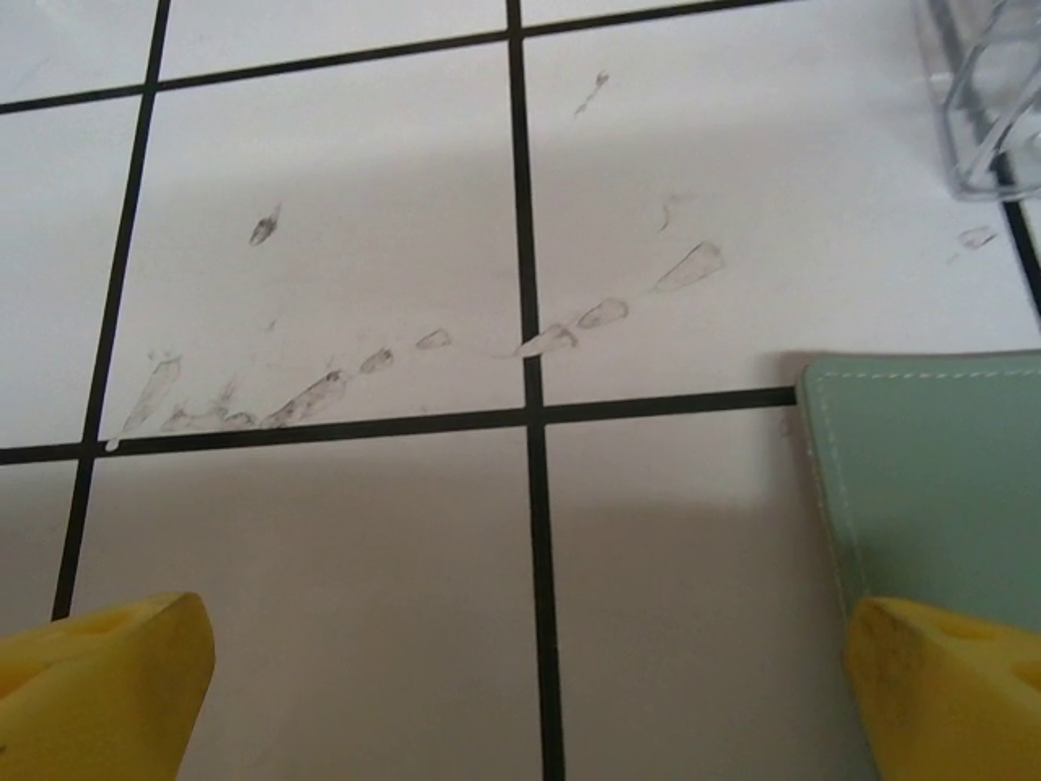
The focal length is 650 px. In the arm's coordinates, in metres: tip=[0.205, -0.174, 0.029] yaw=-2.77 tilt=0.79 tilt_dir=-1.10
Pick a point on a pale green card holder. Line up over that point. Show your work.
Pale green card holder: at (923, 443)
Going straight down, the gripper lands at: (540, 624)
Gap right in the picture: about 0.071 m
Gap up in the picture: about 0.031 m
Picture right, in the arm's axes = (cos(yaw), sin(yaw)) = (cos(-2.77), sin(-2.77)) = (-0.932, -0.363)
Picture up, in the arm's axes = (-sin(yaw), cos(yaw)) = (0.363, -0.932)
Move = gap right * picture right + gap up * picture up = 0.071 * (-0.932, -0.363) + 0.031 * (0.363, -0.932) = (-0.055, -0.055) m
Goal = tip + move = (0.205, -0.174) + (-0.055, -0.055) = (0.150, -0.229) m
Length of the move = sqrt((-0.055)^2 + (-0.055)^2) = 0.078 m
Lined up before moving (within 0.02 m)? 0.078 >= 0.02, so no
